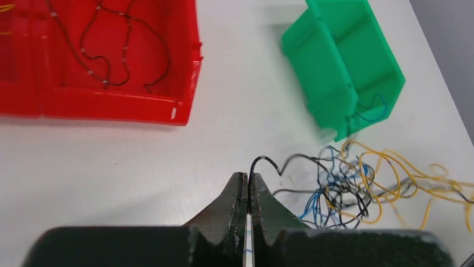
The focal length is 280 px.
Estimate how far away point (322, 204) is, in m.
0.36
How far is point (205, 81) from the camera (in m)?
0.33
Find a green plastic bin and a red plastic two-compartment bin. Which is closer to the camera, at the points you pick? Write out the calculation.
Green plastic bin: pixel (343, 90), depth ≈ 33.1 cm
Red plastic two-compartment bin: pixel (84, 24), depth ≈ 27.4 cm
Depths: 27.4 < 33.1
Answer: red plastic two-compartment bin
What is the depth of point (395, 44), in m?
0.55
